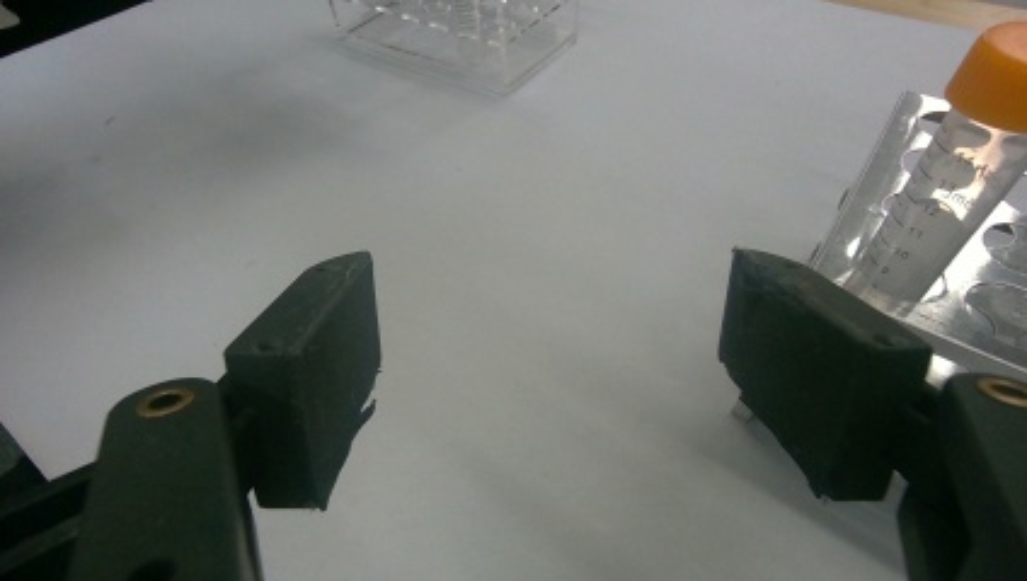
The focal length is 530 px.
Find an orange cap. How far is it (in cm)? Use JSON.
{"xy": [987, 90], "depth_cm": 9.1}
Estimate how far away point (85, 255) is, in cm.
25.4
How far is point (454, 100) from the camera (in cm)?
32.2
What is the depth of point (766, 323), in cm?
8.8
